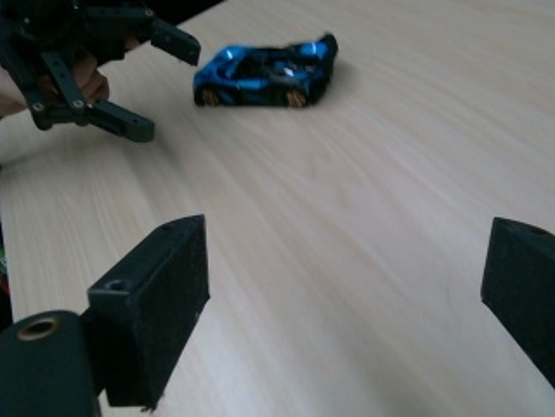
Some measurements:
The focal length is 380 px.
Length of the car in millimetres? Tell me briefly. It's 132 mm long.
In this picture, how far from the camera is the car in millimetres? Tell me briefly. About 336 mm from the camera.
